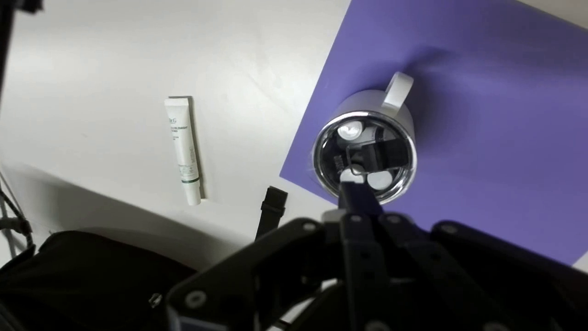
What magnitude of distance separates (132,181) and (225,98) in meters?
0.210

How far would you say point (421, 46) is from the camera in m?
0.323

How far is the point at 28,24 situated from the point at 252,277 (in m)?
0.531

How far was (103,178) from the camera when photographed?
1.682 ft

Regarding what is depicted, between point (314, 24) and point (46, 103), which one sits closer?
point (314, 24)

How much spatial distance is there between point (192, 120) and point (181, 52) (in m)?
0.083

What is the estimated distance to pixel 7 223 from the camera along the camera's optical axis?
2.012ft

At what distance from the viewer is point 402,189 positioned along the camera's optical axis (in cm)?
28.0

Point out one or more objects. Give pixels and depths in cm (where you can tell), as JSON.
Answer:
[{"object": "mug", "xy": [356, 102]}, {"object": "dark slider", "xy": [390, 154], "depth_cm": 27.8}]

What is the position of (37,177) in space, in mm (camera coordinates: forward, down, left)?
(554, 17, 425)

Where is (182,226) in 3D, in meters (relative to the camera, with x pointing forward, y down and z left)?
(0.506, 0.089, 0.170)

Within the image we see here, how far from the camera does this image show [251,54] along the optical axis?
1.230 ft

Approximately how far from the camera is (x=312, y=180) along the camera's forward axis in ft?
1.348

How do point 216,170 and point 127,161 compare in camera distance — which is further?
point 127,161

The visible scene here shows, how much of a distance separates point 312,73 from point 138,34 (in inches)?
8.57

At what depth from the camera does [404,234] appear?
118 mm

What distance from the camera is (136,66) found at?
42.1 centimetres

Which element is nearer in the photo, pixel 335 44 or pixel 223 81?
pixel 335 44
